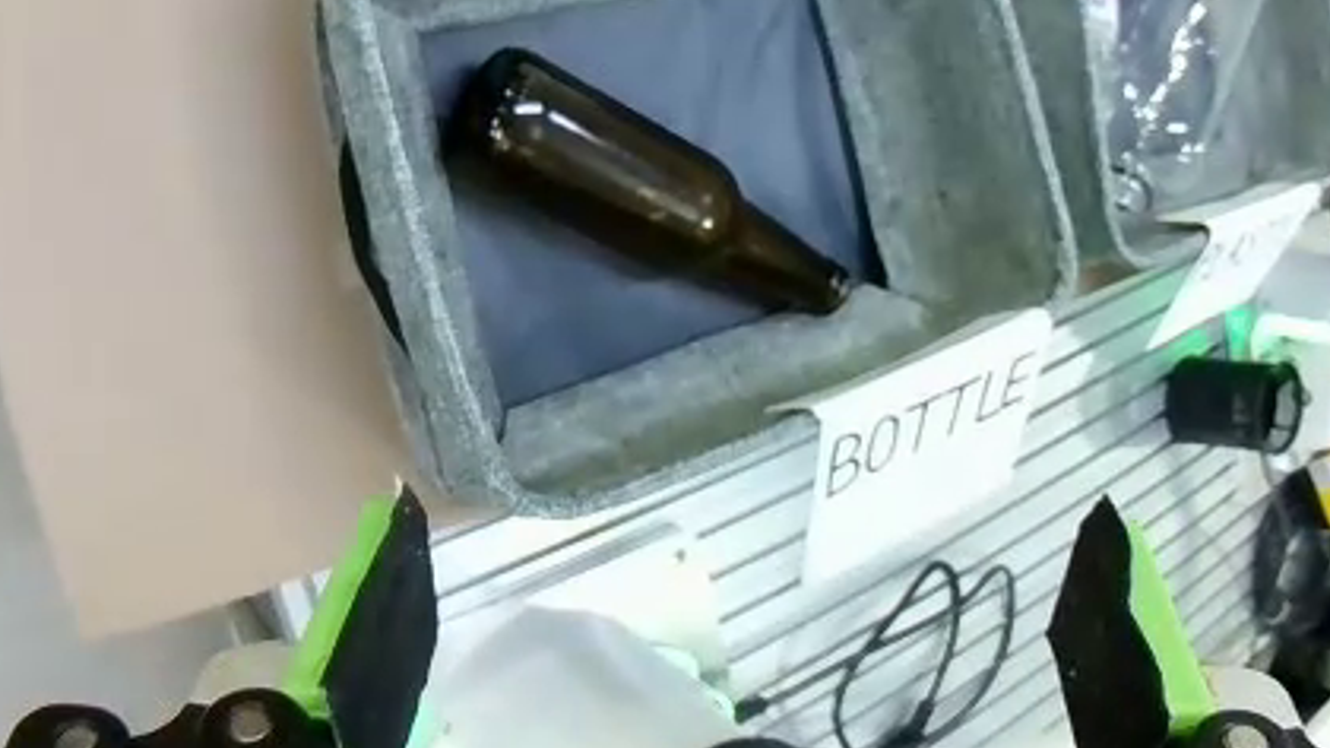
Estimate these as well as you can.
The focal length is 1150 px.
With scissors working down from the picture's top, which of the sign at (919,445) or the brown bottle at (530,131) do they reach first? The brown bottle
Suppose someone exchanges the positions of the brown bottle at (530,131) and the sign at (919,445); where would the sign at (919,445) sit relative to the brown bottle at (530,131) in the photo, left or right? Left
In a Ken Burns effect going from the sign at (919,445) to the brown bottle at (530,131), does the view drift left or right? Left
